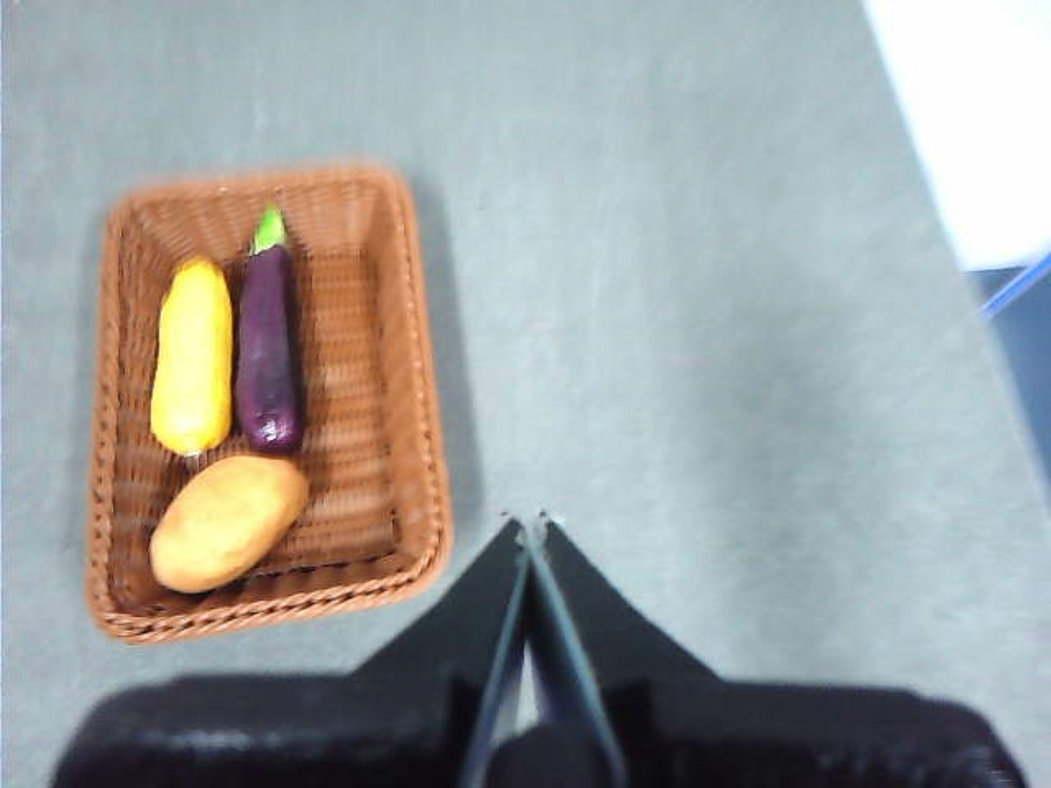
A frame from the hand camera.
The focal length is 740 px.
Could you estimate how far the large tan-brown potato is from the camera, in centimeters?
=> It's 40.2 cm away.
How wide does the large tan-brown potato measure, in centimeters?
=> Roughly 5.7 cm.
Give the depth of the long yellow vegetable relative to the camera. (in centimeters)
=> Roughly 45.4 cm.
